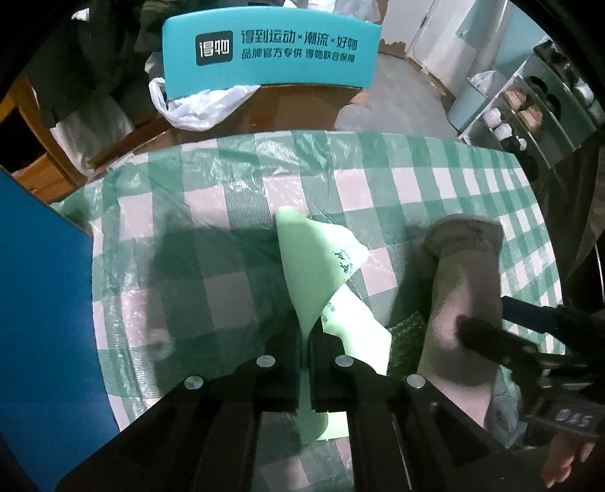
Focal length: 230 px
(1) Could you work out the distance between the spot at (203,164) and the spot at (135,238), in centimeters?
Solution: ~7.3 centimeters
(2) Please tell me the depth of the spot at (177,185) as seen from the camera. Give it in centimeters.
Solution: ~14.6 centimeters
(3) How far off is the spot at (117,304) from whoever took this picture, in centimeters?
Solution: ~11.5 centimeters
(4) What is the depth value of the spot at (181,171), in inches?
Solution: ~5.8 inches
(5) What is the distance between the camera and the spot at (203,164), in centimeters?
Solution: ~15.3 centimeters
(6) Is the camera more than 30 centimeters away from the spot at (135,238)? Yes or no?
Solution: no
